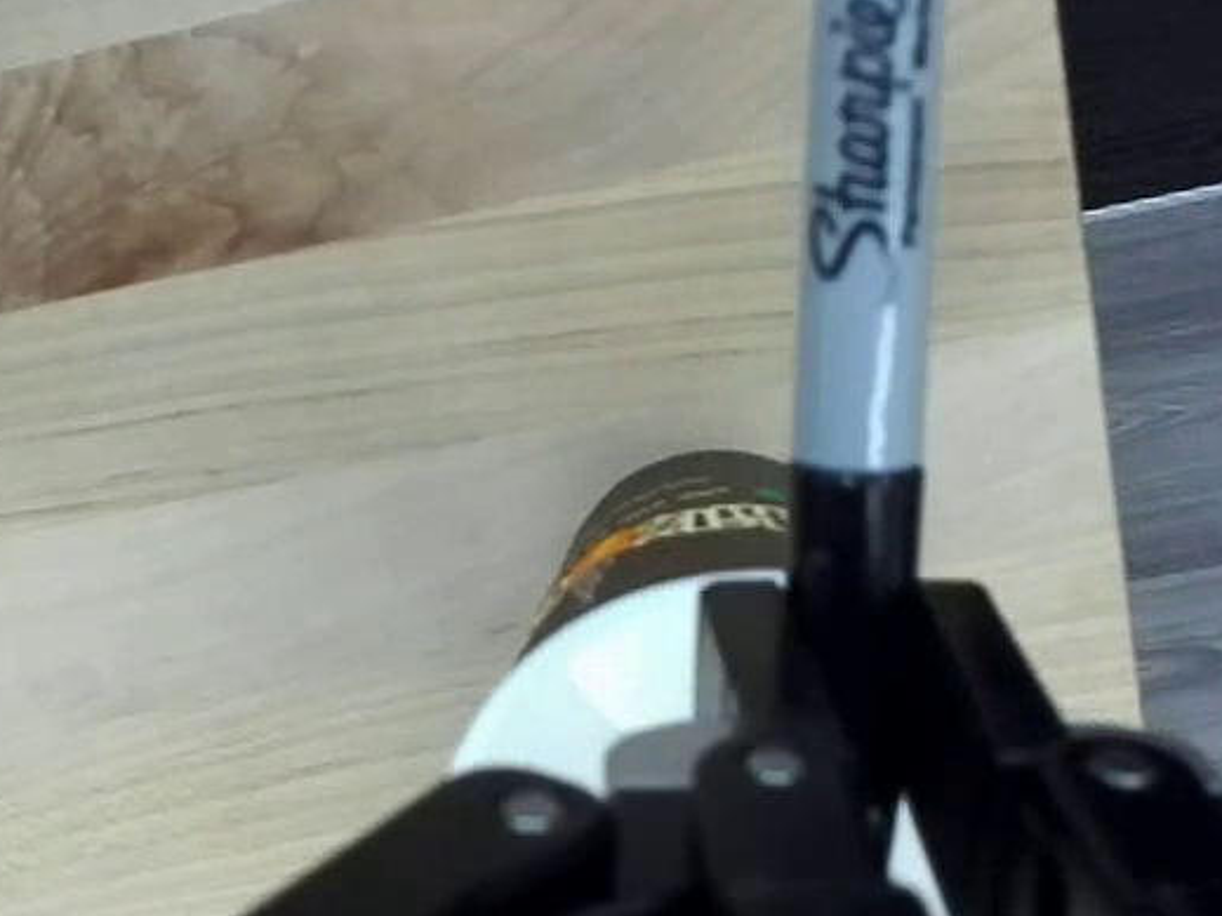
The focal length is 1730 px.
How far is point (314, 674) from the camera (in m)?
0.347
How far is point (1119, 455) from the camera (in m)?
1.207
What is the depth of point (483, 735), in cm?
22.8
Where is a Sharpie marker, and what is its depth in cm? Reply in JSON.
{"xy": [877, 147], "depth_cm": 15.4}
